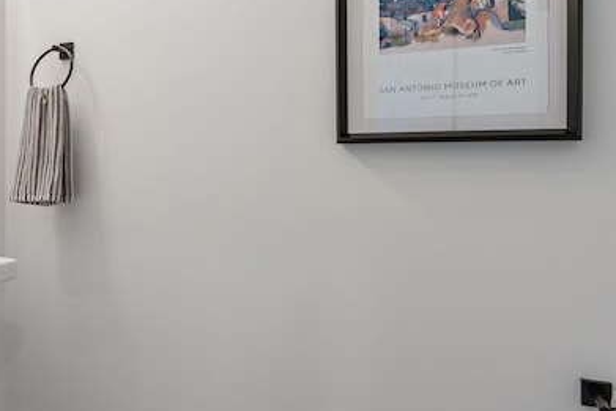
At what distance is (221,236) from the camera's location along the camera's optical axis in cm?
142

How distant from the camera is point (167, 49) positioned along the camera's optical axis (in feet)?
4.72

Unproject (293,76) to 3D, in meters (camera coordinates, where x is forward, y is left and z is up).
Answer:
(1.30, 0.04, 0.33)

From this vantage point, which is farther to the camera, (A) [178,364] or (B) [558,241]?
(A) [178,364]

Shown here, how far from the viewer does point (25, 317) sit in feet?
5.64

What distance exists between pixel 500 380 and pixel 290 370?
19.8 inches

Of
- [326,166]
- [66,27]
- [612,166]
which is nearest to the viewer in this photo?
[612,166]

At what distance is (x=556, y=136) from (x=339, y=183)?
18.9 inches

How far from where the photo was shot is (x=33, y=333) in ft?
5.60

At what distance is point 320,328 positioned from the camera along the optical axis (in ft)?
4.38

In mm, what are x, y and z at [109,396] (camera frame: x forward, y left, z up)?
(1597, 622, -592)

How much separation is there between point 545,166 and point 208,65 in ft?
2.87

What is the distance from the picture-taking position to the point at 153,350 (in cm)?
153

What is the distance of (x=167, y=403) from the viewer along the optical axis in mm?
1524

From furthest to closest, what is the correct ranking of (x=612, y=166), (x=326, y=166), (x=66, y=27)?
(x=66, y=27), (x=326, y=166), (x=612, y=166)

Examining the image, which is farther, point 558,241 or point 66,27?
point 66,27

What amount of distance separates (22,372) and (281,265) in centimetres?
107

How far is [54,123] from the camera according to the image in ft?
4.85

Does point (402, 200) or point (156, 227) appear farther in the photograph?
point (156, 227)

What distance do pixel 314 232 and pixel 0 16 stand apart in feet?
4.32

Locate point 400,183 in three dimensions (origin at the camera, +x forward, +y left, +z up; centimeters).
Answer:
(124, -22, 5)

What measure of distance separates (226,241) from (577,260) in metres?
0.83

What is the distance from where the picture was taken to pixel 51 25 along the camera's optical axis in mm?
1592
